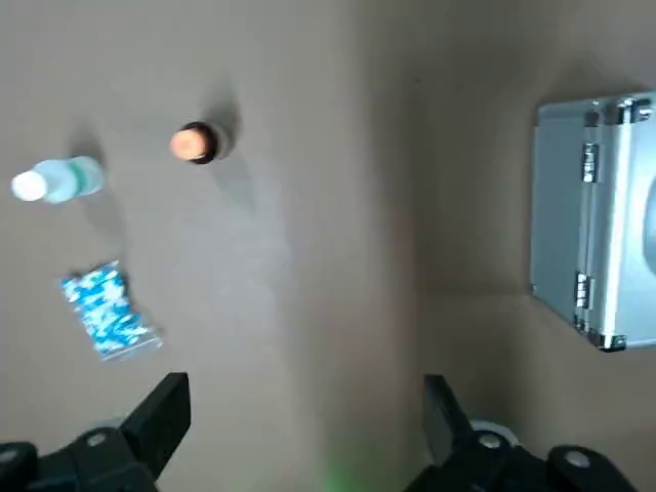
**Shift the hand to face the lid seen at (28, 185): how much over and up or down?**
Left: 30.1cm, up: 8.7cm

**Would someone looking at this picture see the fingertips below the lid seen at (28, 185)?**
Yes

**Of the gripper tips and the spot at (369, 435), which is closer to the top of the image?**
The gripper tips

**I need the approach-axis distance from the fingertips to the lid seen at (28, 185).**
About 25.0cm

